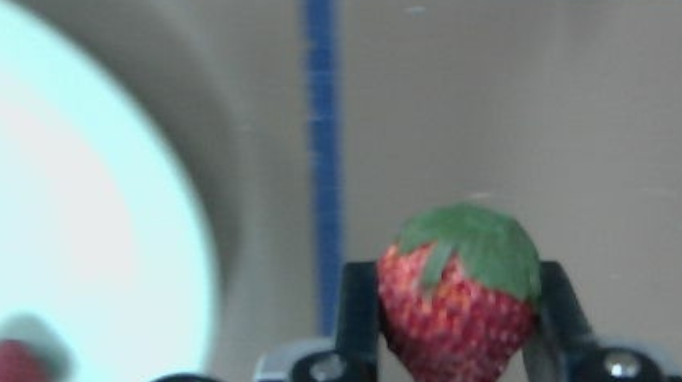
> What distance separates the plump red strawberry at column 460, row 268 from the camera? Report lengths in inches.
5.3 in
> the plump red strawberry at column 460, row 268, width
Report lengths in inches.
1.2 in
